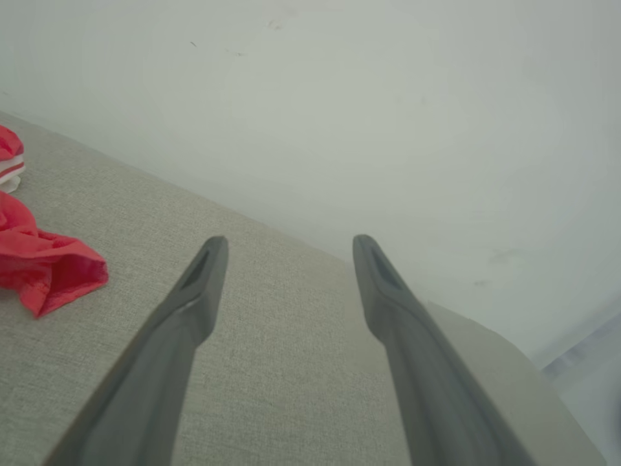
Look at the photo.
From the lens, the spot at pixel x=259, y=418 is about 23.8 cm away.
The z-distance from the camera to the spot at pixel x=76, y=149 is 39.1 cm.
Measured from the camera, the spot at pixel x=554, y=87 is 60.6 cm away.
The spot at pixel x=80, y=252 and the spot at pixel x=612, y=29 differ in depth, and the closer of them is the spot at pixel x=80, y=252.
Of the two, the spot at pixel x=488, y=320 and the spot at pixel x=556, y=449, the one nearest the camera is the spot at pixel x=556, y=449.
